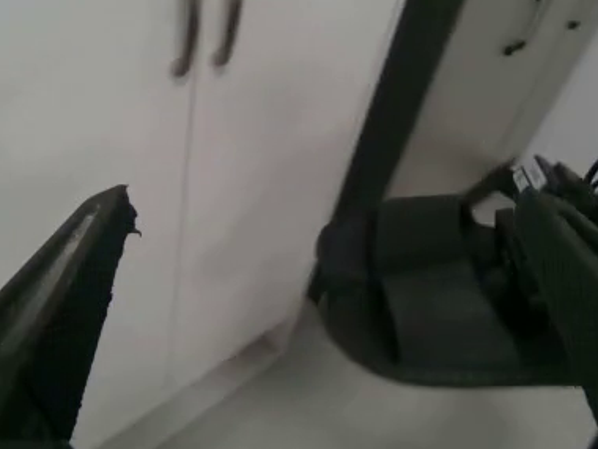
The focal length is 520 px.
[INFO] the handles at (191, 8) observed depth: 27.4 cm
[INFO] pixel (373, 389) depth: 87.8 cm
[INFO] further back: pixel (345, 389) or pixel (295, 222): Pixel (345, 389)
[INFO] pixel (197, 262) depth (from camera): 40.4 cm
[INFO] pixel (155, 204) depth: 33.1 cm
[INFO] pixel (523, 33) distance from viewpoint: 88.8 cm
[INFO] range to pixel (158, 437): 54.3 cm
